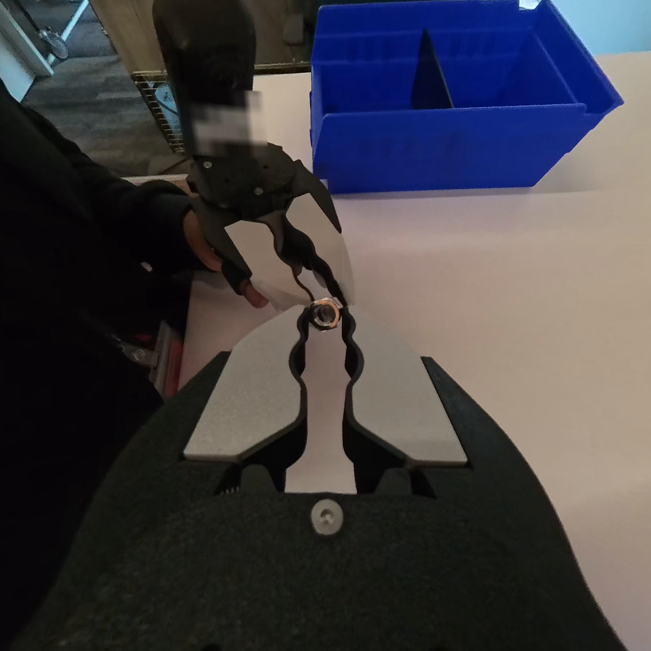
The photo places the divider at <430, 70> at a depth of 33.5 cm.
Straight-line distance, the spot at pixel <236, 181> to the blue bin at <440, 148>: 22.5 cm.
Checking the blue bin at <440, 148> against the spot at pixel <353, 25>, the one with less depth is the blue bin at <440, 148>.
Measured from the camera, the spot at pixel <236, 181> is 18.8 cm away.
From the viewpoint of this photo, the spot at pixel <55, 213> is 18.4 cm away.
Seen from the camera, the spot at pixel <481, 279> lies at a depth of 29.8 cm.
